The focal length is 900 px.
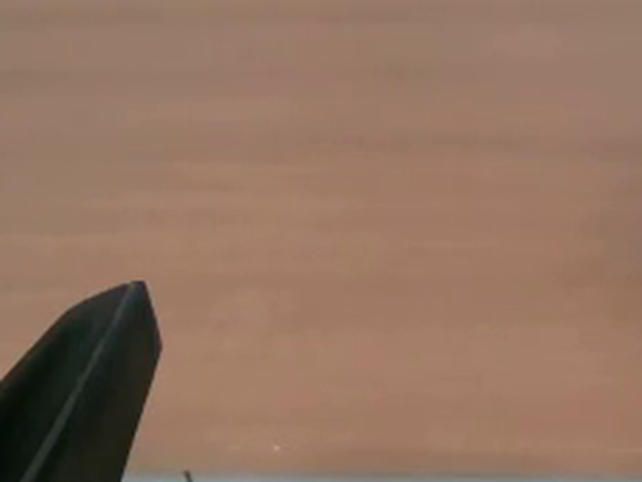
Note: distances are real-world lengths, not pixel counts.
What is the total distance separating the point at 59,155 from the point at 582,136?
329 mm

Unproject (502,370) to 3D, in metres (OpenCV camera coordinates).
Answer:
(0.083, 0.059, 0.400)

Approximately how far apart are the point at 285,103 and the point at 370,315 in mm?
230

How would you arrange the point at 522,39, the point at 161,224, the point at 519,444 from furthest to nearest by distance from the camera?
the point at 522,39 → the point at 161,224 → the point at 519,444

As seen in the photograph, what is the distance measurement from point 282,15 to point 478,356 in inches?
16.60

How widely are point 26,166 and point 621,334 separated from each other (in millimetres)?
378

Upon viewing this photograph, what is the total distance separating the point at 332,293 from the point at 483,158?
0.15 m

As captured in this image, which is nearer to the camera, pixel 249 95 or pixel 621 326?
pixel 621 326

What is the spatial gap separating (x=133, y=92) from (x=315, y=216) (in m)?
0.21

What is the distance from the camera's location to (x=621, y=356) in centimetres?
39.9

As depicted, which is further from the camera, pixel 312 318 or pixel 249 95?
pixel 249 95

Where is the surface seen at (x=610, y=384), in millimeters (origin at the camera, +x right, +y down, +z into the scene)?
(129, 63, 385)

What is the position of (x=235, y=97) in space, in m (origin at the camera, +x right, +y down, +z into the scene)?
(-0.056, -0.096, 0.638)

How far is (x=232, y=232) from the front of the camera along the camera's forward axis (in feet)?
1.67

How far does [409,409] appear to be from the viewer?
388 mm

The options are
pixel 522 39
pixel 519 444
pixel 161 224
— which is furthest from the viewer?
pixel 522 39

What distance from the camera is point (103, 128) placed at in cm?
61.7

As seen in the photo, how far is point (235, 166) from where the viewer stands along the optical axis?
0.56 metres

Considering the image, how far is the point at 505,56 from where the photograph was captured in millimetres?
658

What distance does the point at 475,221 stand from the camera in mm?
496

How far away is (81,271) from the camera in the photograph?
0.49 meters

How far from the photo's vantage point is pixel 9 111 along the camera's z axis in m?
0.65

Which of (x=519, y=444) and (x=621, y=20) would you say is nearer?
(x=519, y=444)
